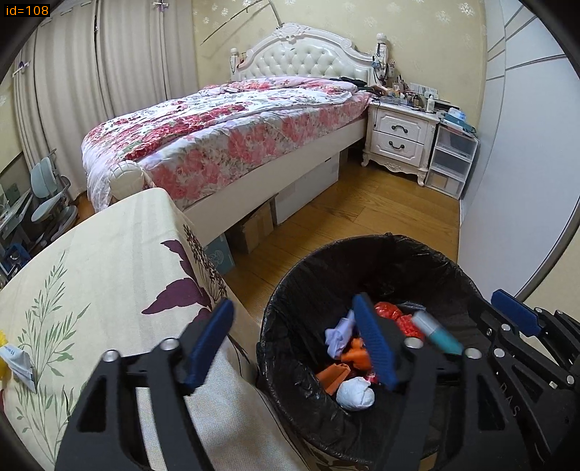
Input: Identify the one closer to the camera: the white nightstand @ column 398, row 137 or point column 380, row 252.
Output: point column 380, row 252
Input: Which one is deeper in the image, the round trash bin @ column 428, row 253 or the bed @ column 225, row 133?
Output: bed
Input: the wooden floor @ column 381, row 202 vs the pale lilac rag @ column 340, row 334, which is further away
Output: wooden floor
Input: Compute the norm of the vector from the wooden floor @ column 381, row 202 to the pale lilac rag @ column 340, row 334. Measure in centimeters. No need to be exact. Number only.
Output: 121
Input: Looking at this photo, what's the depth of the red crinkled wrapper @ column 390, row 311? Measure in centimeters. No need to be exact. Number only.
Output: 28
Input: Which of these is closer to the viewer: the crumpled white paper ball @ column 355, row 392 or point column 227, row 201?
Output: crumpled white paper ball @ column 355, row 392
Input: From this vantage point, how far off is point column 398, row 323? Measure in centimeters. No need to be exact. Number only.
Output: 25
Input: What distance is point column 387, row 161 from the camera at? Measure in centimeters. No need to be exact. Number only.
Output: 151
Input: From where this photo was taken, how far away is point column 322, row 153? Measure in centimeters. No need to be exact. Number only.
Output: 113
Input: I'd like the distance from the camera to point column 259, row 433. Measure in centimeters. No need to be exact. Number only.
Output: 9
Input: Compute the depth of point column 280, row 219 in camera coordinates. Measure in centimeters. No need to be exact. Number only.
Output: 115
